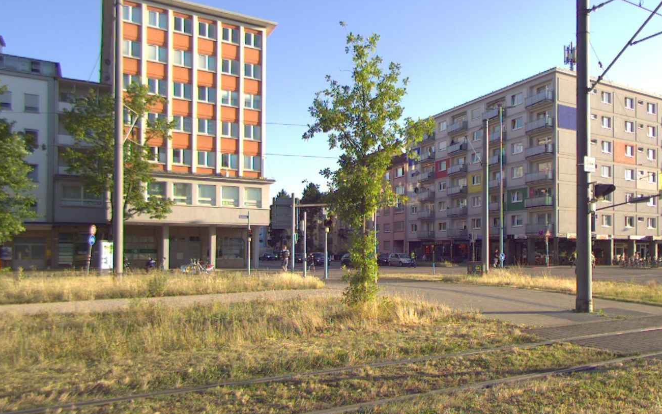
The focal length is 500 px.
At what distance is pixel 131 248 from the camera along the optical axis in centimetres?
5007

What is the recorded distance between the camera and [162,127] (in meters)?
39.9

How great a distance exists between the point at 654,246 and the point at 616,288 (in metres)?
67.1

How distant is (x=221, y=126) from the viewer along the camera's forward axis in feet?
173

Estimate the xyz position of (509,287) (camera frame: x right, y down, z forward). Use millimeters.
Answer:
(5860, 2519, 15809)

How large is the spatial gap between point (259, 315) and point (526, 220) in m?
52.5

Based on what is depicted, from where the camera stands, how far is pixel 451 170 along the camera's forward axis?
2699 inches

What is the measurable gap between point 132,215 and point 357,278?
123ft

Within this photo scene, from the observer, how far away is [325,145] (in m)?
9.83

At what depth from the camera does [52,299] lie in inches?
561

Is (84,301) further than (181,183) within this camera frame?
No

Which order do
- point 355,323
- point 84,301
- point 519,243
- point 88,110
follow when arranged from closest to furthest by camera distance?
point 355,323 → point 84,301 → point 88,110 → point 519,243

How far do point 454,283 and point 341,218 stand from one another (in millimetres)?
8680

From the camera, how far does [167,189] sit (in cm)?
4512

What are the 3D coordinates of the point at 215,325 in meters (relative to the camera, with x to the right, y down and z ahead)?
(-2.13, 2.12, 9.50)

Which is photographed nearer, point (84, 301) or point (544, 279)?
point (84, 301)

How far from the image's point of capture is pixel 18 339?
354 inches

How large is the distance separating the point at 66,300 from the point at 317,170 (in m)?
8.06

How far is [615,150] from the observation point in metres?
57.6

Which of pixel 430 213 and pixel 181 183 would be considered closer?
pixel 181 183

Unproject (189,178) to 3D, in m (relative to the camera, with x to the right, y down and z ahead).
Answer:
(-12.32, -2.30, 46.00)

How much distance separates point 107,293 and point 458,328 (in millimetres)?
11316

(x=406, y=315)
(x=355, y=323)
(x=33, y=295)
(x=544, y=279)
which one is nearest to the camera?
(x=355, y=323)
